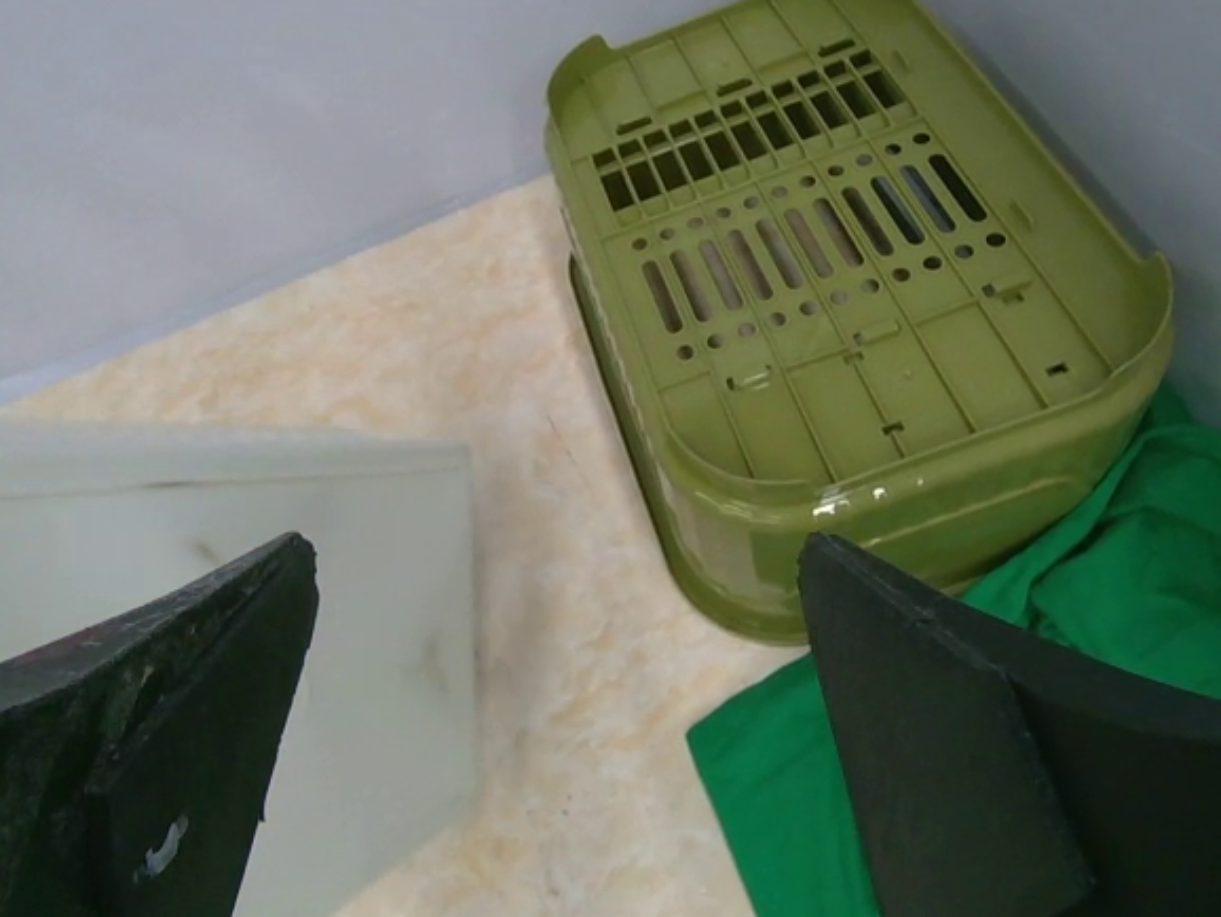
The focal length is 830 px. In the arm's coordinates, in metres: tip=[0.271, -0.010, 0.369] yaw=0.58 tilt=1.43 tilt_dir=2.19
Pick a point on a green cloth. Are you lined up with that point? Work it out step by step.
Green cloth: pixel (1139, 582)
Where the gripper would land, going straight down: (734, 807)
Gap right in the image ≈ 0.212 m
Gap up in the image ≈ 0.090 m
Image right, in the arm's axes = (cos(yaw), sin(yaw)) = (cos(0.58), sin(0.58)) = (0.836, 0.548)
Image up, in the arm's axes = (-sin(yaw), cos(yaw)) = (-0.548, 0.836)
Move = gap right · image right + gap up · image up = 0.212 · (0.836, 0.548) + 0.090 · (-0.548, 0.836) = (0.128, 0.191) m
Target = tip + move = (0.271, -0.010) + (0.128, 0.191) = (0.399, 0.181) m
Distance to move = √(0.128² + 0.191²) = 0.230 m
Lined up (within 0.02 m)? 0.230 ≥ 0.02, so no
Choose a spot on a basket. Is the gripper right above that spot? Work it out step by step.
Basket: pixel (871, 328)
Where the gripper would land, going straight down: (734, 807)
Gap right in the image ≈ 0.096 m
Gap up in the image ≈ 0.188 m
Image right, in the arm's axes = (cos(yaw), sin(yaw)) = (cos(0.58), sin(0.58)) = (0.836, 0.548)
Image up, in the arm's axes = (-sin(yaw), cos(yaw)) = (-0.548, 0.836)
Move = gap right · image right + gap up · image up = 0.096 · (0.836, 0.548) + 0.188 · (-0.548, 0.836) = (-0.023, 0.210) m
Target = tip + move = (0.271, -0.010) + (-0.023, 0.210) = (0.248, 0.200) m
Distance to move = √((-0.023)² + 0.210²) = 0.211 m
Lined up (within 0.02 m)? 0.211 ≥ 0.02, so no
